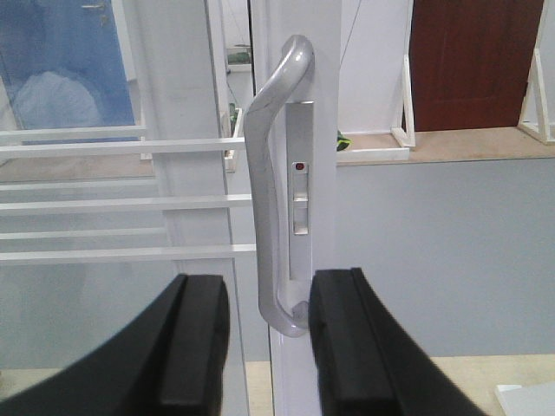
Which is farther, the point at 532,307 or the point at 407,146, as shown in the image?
the point at 407,146

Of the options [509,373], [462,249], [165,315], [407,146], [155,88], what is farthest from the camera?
[407,146]

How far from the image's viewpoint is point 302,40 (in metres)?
0.371

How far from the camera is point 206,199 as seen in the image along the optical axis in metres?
0.455

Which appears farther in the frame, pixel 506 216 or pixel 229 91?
pixel 506 216

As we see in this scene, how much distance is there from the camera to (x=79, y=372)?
0.073 meters

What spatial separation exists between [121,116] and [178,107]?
60 mm

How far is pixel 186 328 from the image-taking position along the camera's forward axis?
0.091m

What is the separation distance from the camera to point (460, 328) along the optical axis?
1.465m

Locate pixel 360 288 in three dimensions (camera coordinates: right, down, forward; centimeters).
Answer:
(2.2, 2.3, 10.0)

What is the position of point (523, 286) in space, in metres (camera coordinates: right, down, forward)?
(0.963, 0.368, 1.631)

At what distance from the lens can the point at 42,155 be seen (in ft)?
1.501

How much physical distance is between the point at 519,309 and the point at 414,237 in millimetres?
535

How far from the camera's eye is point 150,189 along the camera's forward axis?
46.2cm

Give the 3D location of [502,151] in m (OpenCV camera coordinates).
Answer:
(1.488, -0.239, 2.743)

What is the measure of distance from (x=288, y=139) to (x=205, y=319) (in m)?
0.339

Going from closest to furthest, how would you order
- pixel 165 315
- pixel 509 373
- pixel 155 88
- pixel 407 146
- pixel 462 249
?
1. pixel 165 315
2. pixel 155 88
3. pixel 509 373
4. pixel 462 249
5. pixel 407 146

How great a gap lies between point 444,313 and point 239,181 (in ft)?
4.379

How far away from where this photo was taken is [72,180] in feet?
1.537

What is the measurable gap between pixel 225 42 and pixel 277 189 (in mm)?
177

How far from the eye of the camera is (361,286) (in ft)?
0.331

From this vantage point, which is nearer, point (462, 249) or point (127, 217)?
point (127, 217)
